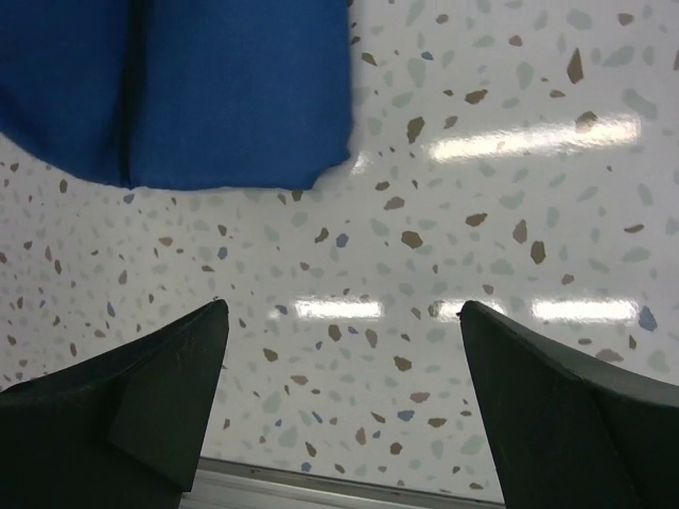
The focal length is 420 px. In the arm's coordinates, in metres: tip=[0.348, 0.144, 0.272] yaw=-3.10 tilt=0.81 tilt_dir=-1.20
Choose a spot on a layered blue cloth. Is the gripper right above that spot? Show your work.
Layered blue cloth: pixel (173, 94)
Going straight down, the gripper lands at: (438, 248)
Gap right in the picture ≈ -0.256 m
Gap up in the picture ≈ 0.151 m
Picture right, in the arm's axes = (cos(yaw), sin(yaw)) = (cos(-3.10), sin(-3.10)) = (-0.999, -0.042)
Picture up, in the arm's axes = (-sin(yaw), cos(yaw)) = (0.042, -0.999)
Move = gap right × picture right + gap up × picture up = -0.256 × (-0.999, -0.042) + 0.151 × (0.042, -0.999) = (0.262, -0.140) m
Goal = tip + move = (0.348, 0.144) + (0.262, -0.140) = (0.610, 0.004) m
Distance to move = √(0.262² + (-0.140)²) = 0.297 m
Lined up (within 0.02 m)? 0.297 ≥ 0.02, so no
